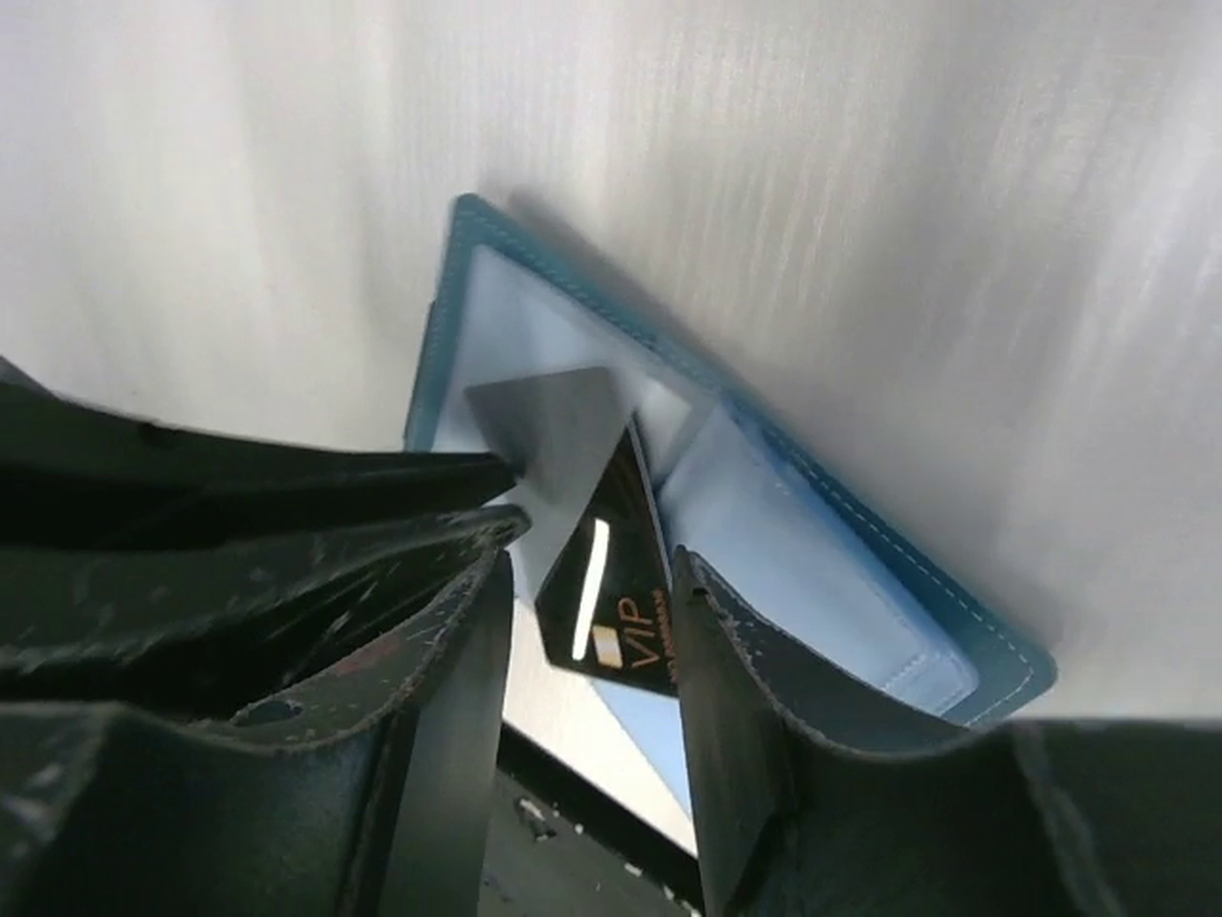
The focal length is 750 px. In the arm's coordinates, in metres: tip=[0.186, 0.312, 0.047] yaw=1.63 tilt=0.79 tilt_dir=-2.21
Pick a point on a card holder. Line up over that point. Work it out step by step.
Card holder: pixel (516, 314)
Spot straight below the gripper: (692, 502)
Error right in the image ≈ -0.053 m
Error up in the image ≈ 0.038 m
Image right, in the arm's axes = (cos(yaw), sin(yaw)) = (cos(1.63), sin(1.63)) = (-0.059, 0.998)
Image up, in the arm's axes = (-sin(yaw), cos(yaw)) = (-0.998, -0.059)
Move = error right · image right + error up · image up = -0.053 · (-0.059, 0.998) + 0.038 · (-0.998, -0.059) = (-0.035, -0.055) m
New position = tip + move = (0.186, 0.312) + (-0.035, -0.055) = (0.151, 0.257) m
Length of the move = √((-0.035)² + (-0.055)²) = 0.065 m
Already lined up (within 0.02 m)? 0.065 ≥ 0.02, so no
